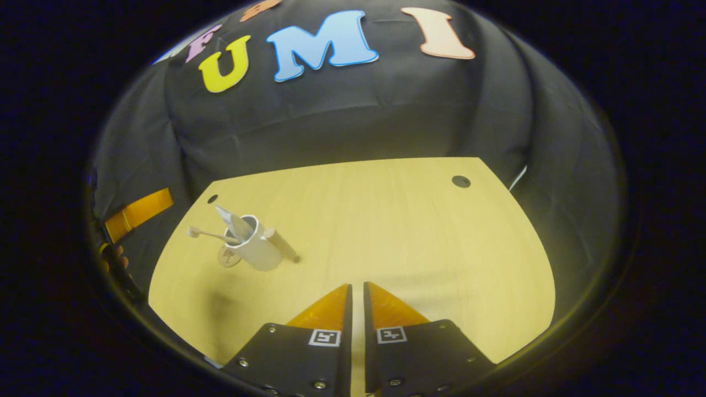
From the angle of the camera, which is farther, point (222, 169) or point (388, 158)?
point (222, 169)

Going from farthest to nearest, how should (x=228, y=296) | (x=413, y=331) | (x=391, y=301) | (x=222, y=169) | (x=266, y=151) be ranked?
1. (x=222, y=169)
2. (x=266, y=151)
3. (x=228, y=296)
4. (x=391, y=301)
5. (x=413, y=331)

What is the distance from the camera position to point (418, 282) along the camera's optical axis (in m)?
0.25

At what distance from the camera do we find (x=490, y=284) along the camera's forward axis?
0.21 meters

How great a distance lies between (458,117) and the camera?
0.44 m

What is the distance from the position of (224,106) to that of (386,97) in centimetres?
66.3

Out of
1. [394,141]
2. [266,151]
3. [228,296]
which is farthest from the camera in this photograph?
[266,151]

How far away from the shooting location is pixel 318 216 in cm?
41.9

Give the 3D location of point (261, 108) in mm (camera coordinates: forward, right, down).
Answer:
(505, -348, -402)

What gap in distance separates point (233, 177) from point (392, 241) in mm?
840

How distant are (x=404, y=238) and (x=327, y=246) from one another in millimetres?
156

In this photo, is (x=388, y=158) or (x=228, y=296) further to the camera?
(x=388, y=158)

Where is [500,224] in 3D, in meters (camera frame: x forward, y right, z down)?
(0.293, 0.329, 0.054)

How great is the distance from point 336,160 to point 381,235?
0.39 m

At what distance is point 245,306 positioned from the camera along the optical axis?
25.2 centimetres

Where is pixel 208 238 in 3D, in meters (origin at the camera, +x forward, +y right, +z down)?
(0.406, -0.461, 0.128)

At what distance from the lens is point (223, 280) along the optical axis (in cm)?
29.8

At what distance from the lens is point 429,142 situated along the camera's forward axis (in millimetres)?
522

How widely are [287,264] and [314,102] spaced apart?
546 mm

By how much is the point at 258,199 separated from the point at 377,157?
430 millimetres

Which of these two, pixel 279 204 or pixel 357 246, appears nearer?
pixel 357 246

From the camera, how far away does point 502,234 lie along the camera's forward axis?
27.3 cm

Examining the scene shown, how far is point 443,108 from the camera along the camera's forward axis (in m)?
0.43
